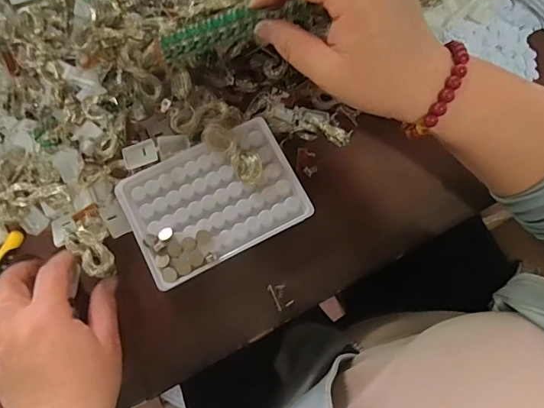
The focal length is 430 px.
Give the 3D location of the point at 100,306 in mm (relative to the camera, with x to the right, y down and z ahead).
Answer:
(-125, 74, 314)

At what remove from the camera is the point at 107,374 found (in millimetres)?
283

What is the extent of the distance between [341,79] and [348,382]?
187mm

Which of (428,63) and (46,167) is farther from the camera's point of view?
(46,167)

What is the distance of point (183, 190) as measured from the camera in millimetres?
347

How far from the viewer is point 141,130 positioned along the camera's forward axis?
0.369 meters

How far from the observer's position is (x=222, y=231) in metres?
0.339

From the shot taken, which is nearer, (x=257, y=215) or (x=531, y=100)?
(x=531, y=100)

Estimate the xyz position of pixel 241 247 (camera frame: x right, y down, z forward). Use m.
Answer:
(-0.024, 0.034, 0.337)

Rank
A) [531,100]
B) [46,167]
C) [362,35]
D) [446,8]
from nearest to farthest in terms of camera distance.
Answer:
[362,35] → [531,100] → [46,167] → [446,8]

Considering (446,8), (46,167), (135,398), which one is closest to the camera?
(135,398)

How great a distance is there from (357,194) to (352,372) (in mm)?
153

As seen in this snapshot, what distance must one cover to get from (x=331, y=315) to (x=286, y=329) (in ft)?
0.449

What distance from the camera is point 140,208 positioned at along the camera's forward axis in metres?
0.344

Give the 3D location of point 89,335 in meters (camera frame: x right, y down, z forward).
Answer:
(-0.121, 0.087, 0.284)

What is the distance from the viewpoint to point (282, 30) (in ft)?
0.842

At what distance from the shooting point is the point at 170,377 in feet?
1.078

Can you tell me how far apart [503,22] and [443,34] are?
64 millimetres

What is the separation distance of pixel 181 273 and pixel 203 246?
0.026 m

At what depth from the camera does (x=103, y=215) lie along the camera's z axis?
1.136 feet

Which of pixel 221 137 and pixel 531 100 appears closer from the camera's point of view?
pixel 531 100

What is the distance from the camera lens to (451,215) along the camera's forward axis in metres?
0.362

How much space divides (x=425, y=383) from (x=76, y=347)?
21.1 centimetres
